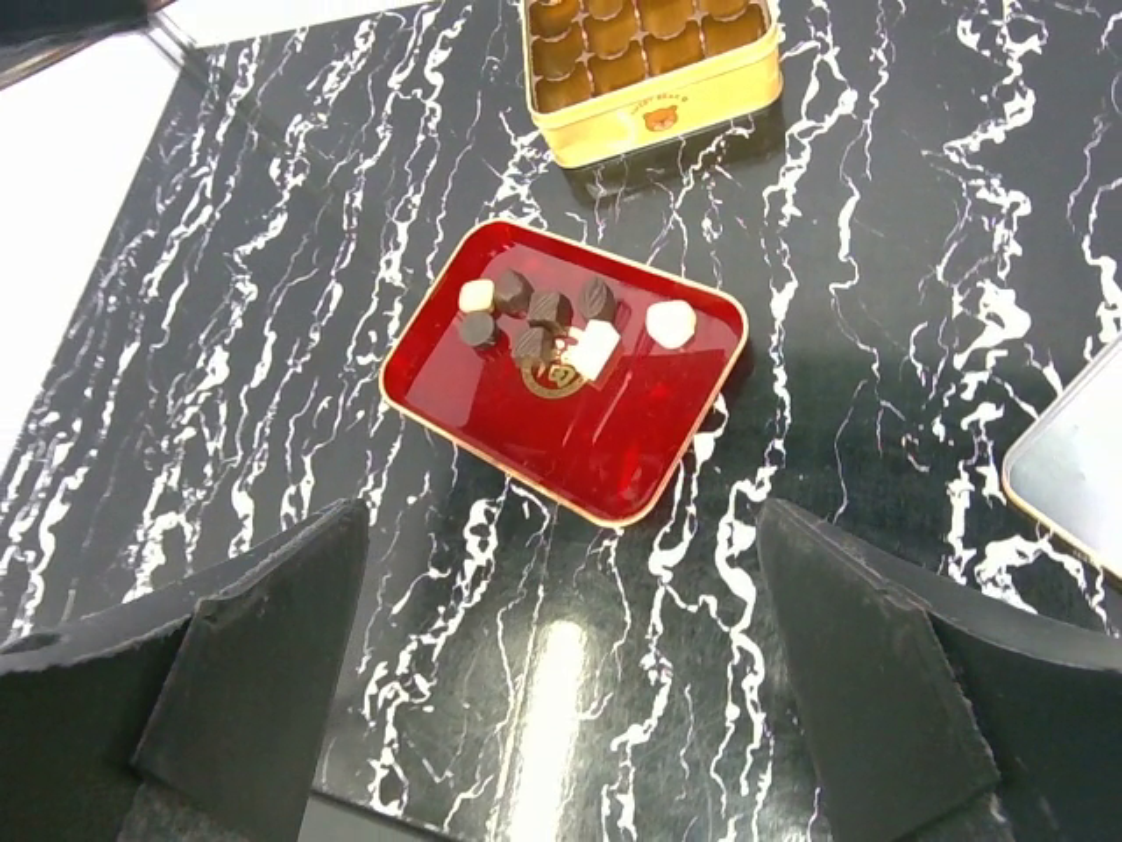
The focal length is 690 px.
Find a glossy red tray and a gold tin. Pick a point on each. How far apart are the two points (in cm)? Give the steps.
Glossy red tray: pixel (598, 446), depth ≈ 45.5 cm
Gold tin: pixel (723, 83), depth ≈ 48.0 cm
Difference across the image ≈ 27.0 cm
Depth difference = 48.0 - 45.5 = 2.5 cm
Total distance = √(difference across the image² + depth difference²) = √(27.0² + 2.5²) = 27.1 cm
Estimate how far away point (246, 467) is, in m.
0.56
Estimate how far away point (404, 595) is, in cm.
47.0
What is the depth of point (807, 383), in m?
0.42
